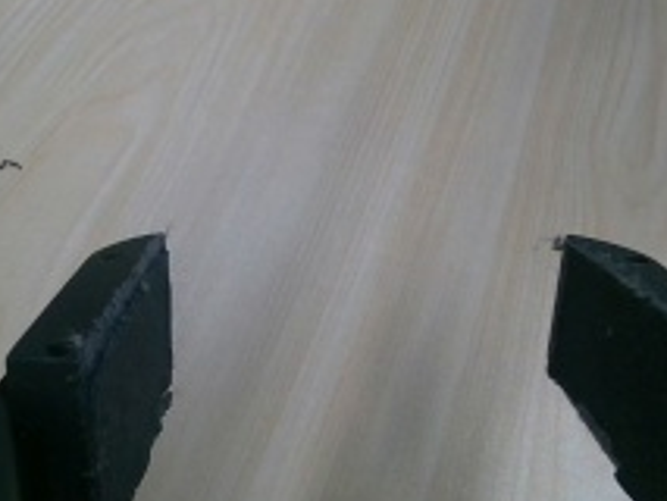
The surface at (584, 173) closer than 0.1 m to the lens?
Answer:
no
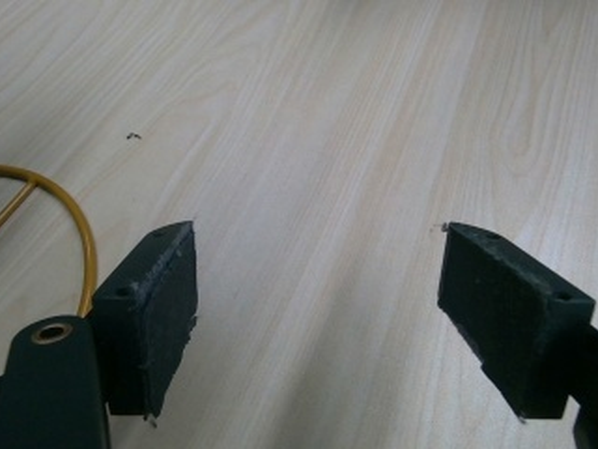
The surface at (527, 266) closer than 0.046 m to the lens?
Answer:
no
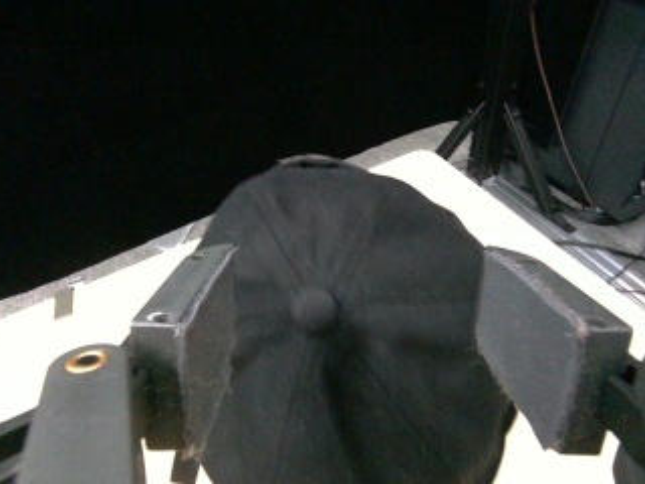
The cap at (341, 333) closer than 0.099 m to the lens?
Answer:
no
